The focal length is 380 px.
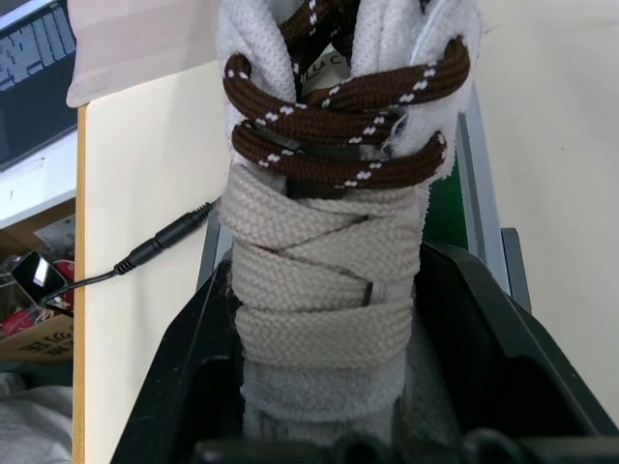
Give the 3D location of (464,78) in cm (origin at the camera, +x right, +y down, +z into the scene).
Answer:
(2.4, -2.4, 5.9)

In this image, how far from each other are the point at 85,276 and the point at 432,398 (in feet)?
0.760

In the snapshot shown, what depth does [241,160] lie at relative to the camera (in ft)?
0.207

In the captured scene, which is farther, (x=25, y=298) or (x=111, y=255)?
(x=25, y=298)

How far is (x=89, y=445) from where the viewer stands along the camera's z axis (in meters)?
0.195

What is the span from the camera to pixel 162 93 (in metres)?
0.271

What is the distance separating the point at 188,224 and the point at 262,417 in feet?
0.574

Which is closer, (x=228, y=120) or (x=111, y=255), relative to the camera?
(x=228, y=120)

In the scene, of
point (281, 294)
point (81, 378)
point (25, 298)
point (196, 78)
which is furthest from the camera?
point (25, 298)

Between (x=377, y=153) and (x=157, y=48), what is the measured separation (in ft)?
0.954

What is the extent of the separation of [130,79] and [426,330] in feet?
0.956

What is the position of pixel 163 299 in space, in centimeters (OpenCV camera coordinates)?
(-8.2, 3.7, 21.8)

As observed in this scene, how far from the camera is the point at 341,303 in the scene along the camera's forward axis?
6.0 centimetres

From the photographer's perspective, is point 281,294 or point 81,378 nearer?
point 281,294

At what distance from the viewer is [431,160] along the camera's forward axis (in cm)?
6.0

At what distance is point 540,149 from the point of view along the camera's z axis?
0.642 ft

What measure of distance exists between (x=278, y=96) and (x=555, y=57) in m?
0.230

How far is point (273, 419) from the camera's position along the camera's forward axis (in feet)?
0.201

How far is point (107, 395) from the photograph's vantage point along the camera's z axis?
204 millimetres

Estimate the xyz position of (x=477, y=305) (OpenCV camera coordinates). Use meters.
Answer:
(0.029, 0.012, 0.065)

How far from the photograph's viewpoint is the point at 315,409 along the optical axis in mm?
60

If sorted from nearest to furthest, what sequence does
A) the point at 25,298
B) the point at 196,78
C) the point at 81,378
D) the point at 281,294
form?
1. the point at 281,294
2. the point at 81,378
3. the point at 196,78
4. the point at 25,298

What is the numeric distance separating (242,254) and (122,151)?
0.771ft
